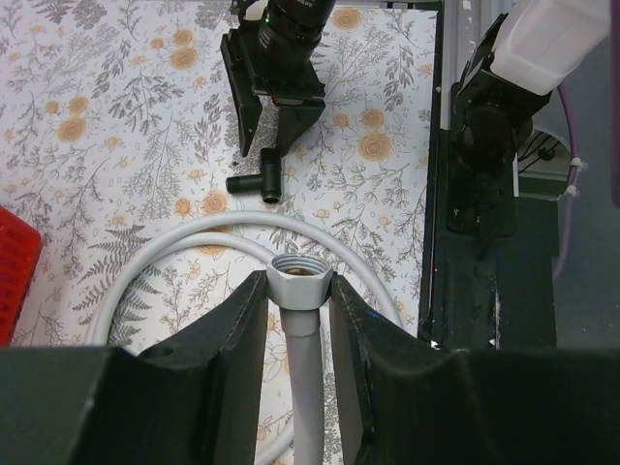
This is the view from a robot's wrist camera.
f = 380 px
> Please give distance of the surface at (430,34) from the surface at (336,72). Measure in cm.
Roughly 14.0 cm in a straight line.
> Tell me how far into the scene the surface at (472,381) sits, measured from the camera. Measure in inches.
It's roughly 1.3 in from the lens.
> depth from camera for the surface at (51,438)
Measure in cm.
Its depth is about 3.0 cm.
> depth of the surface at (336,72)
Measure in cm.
The depth is 50.2 cm.
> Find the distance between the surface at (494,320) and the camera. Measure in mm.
376 mm or so.
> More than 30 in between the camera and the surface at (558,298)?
Nope.
